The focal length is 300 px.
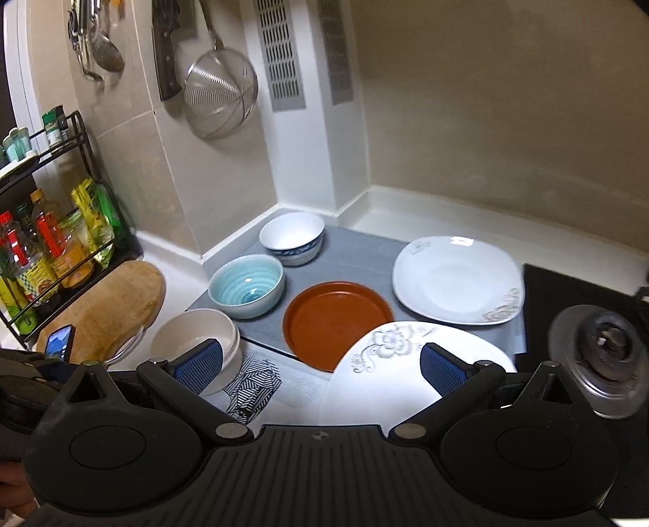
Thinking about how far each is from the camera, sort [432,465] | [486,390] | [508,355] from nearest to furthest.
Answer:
[432,465], [486,390], [508,355]

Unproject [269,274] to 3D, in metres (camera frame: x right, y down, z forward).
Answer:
(-0.084, 0.003, 0.493)

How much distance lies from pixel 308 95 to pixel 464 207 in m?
0.37

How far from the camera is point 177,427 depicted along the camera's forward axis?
0.05m

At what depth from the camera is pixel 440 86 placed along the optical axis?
0.45 metres

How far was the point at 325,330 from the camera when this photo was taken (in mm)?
409

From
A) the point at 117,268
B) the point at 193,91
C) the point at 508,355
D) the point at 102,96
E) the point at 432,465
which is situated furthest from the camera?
the point at 117,268

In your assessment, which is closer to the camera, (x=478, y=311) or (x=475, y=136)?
(x=478, y=311)

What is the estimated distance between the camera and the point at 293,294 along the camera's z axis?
49.4 centimetres

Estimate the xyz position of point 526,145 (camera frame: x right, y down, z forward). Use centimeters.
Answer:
(37.2, -23.1, 42.3)

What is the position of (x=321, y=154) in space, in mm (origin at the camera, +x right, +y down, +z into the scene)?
(1, -216, 526)

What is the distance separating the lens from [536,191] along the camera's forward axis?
0.46 metres

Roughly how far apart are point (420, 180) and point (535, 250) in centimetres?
28.3

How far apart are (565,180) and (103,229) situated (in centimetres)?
99.4

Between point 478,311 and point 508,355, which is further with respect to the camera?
point 478,311

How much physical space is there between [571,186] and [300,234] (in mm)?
538

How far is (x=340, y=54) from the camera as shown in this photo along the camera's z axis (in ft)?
1.50

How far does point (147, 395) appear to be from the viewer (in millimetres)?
75

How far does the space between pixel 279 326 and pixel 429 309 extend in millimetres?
218

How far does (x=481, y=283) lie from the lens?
0.44 meters

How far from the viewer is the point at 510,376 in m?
0.08

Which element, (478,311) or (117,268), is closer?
(478,311)

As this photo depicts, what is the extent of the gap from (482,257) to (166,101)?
0.57m
